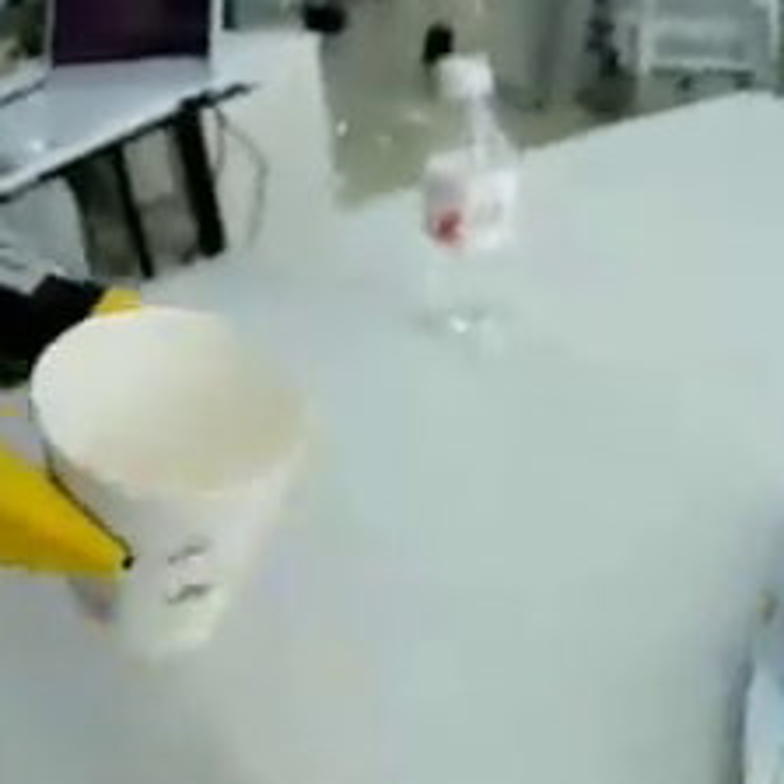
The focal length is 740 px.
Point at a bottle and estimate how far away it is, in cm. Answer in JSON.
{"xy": [470, 183], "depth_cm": 43.2}
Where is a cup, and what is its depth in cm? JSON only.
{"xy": [173, 432], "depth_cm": 17.1}
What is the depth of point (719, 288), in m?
0.504
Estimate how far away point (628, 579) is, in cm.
29.6
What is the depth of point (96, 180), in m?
1.693
